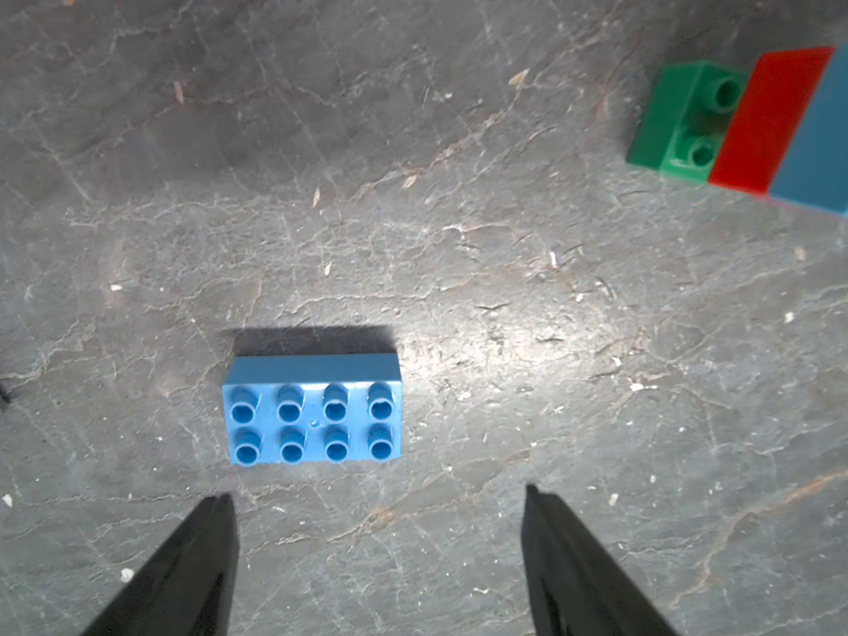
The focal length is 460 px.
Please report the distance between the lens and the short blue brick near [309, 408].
Estimated at 6.4in.
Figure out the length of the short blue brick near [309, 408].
Estimated 2.4in.
